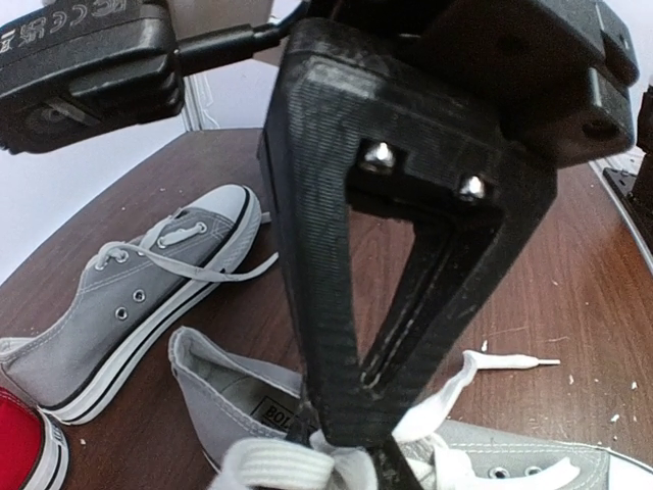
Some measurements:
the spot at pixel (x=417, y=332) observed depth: 7.5 cm
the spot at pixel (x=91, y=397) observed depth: 16.7 cm
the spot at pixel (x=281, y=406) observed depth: 14.0 cm
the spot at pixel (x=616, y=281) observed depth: 23.1 cm
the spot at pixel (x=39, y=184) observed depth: 35.0 cm
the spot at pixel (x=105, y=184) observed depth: 45.6 cm
